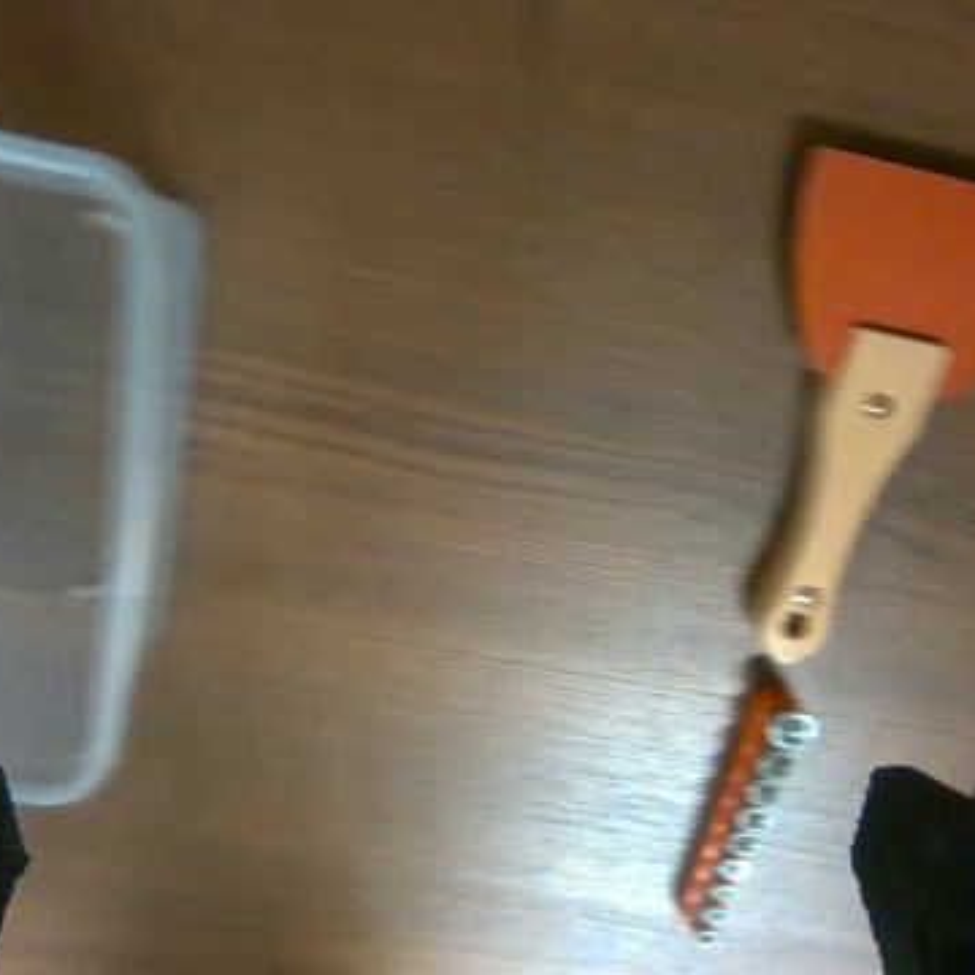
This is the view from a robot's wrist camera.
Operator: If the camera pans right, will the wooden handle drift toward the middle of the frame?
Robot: yes
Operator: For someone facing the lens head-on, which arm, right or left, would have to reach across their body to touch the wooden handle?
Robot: right
